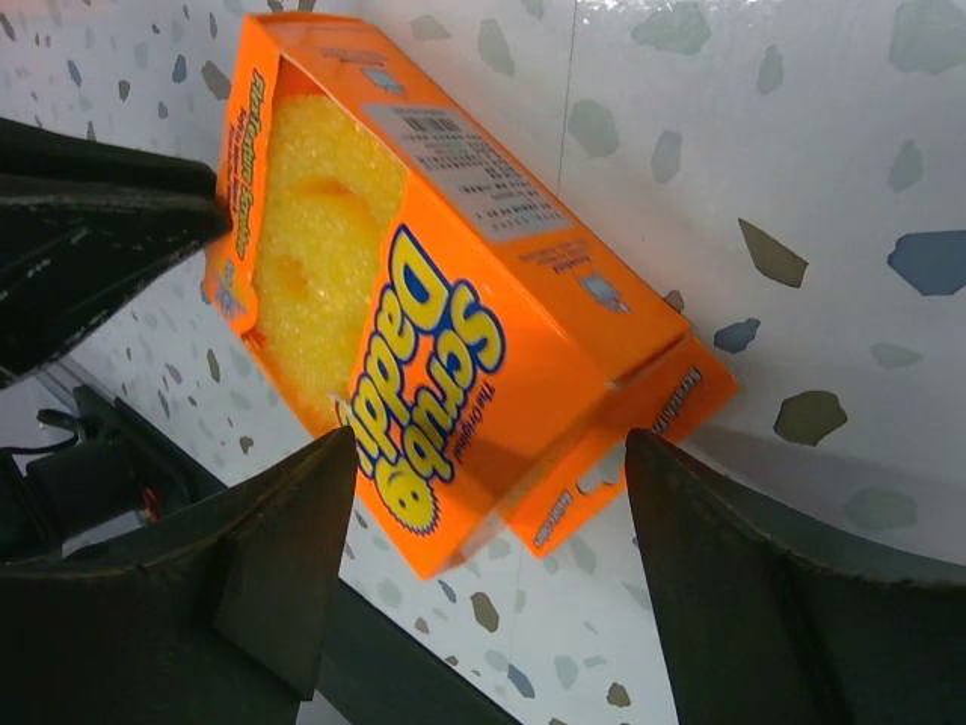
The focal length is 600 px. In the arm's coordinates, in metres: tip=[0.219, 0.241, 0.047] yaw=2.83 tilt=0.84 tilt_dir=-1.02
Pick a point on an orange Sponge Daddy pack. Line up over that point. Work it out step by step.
Orange Sponge Daddy pack: at (424, 302)
Going straight down, the gripper lands at: (489, 443)
Gap right in the picture: about -0.015 m
Gap up in the picture: about 0.035 m
Picture right, in the arm's axes = (cos(yaw), sin(yaw)) = (cos(2.83), sin(2.83)) = (-0.952, 0.307)
Picture up, in the arm's axes = (-sin(yaw), cos(yaw)) = (-0.307, -0.952)
Move = gap right * picture right + gap up * picture up = -0.015 * (-0.952, 0.307) + 0.035 * (-0.307, -0.952) = (0.004, -0.038) m
Target = tip + move = (0.219, 0.241) + (0.004, -0.038) = (0.223, 0.203) m
Distance to move = sqrt(0.004^2 + (-0.038)^2) = 0.038 m
Lined up before moving (within 0.02 m)? 0.038 >= 0.02, so no
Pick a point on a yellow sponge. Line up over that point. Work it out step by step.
Yellow sponge: at (334, 188)
Going straight down, the gripper lands at: (489, 443)
Gap right in the picture: about -0.051 m
Gap up in the picture: about 0.059 m
Picture right, in the arm's axes = (cos(yaw), sin(yaw)) = (cos(2.83), sin(2.83)) = (-0.952, 0.307)
Picture up, in the arm's axes = (-sin(yaw), cos(yaw)) = (-0.307, -0.952)
Move = gap right * picture right + gap up * picture up = -0.051 * (-0.952, 0.307) + 0.059 * (-0.307, -0.952) = (0.030, -0.072) m
Target = tip + move = (0.219, 0.241) + (0.030, -0.072) = (0.249, 0.169) m
Distance to move = sqrt(0.030^2 + (-0.072)^2) = 0.078 m
Lined up before moving (within 0.02 m)? 0.078 >= 0.02, so no
